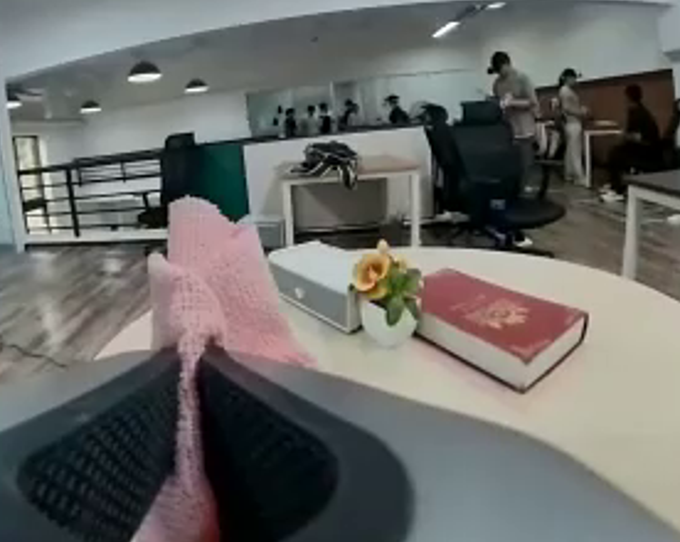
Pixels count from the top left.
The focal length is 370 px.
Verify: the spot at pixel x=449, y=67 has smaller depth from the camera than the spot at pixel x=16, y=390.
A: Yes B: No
B: No
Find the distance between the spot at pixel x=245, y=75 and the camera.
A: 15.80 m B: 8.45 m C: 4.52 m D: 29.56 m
C: 4.52 m
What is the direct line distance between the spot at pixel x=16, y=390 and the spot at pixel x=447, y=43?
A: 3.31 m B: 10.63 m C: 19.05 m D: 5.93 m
D: 5.93 m
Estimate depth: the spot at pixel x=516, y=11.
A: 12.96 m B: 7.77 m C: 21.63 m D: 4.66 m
D: 4.66 m
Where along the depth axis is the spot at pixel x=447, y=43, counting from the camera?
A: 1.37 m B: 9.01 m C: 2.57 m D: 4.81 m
D: 4.81 m
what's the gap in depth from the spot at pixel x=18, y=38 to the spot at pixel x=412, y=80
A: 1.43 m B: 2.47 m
B: 2.47 m
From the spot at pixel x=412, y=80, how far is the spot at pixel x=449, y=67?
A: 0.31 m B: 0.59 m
B: 0.59 m
